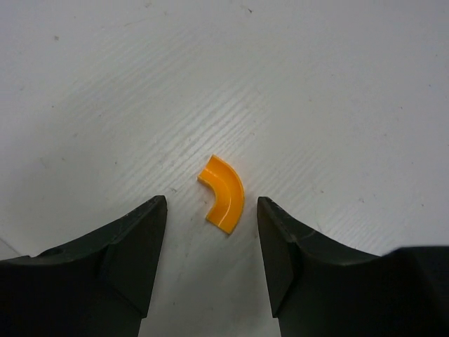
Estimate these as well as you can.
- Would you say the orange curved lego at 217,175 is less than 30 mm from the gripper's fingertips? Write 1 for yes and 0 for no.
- 1
